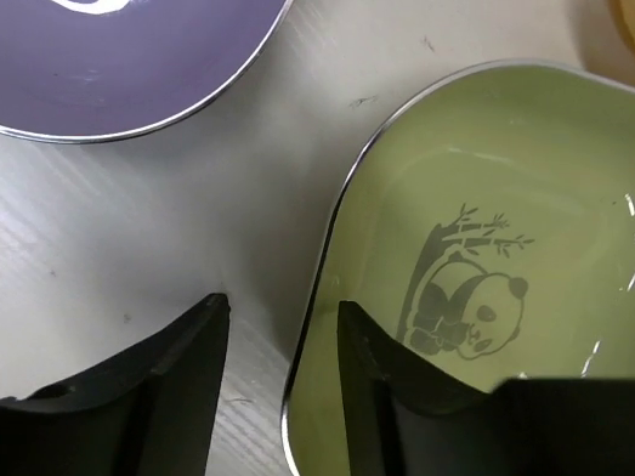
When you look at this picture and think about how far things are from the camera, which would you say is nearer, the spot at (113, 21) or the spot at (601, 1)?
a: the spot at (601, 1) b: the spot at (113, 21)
b
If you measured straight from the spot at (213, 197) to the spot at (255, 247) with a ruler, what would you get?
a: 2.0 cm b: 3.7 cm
a
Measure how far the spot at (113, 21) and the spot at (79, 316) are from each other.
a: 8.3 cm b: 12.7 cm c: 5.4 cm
a
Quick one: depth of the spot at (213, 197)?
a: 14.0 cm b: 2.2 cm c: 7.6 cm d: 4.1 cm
a
